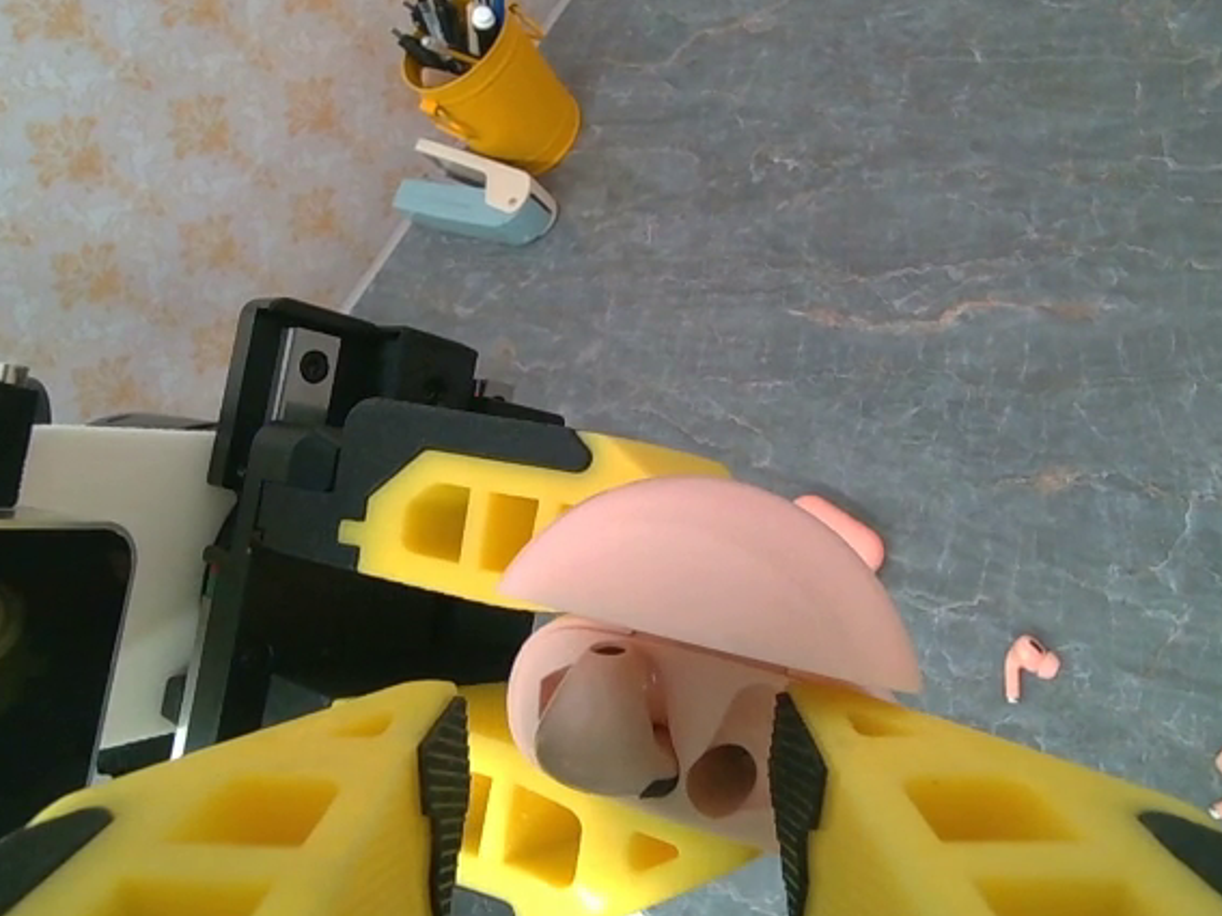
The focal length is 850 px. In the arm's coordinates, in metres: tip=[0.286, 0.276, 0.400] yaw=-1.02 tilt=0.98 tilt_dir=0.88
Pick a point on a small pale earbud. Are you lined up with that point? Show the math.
Small pale earbud: at (1026, 656)
Where the gripper would land if lowered straight down: (619, 719)
Offset right in the picture ≈ 0.041 m
Offset up in the picture ≈ 0.055 m
Picture right, in the arm's axes = (cos(yaw), sin(yaw)) = (cos(-1.02), sin(-1.02)) = (0.523, -0.852)
Picture up, in the arm's axes = (-sin(yaw), cos(yaw)) = (0.852, 0.523)
Move = offset right × picture right + offset up × picture up = 0.041 × (0.523, -0.852) + 0.055 × (0.852, 0.523) = (0.068, -0.006) m
New position = tip + move = (0.286, 0.276) + (0.068, -0.006) = (0.354, 0.270) m
Distance to move = √(0.068² + (-0.006)²) = 0.068 m
Lined up (within 0.02 m)? 0.068 ≥ 0.02, so no
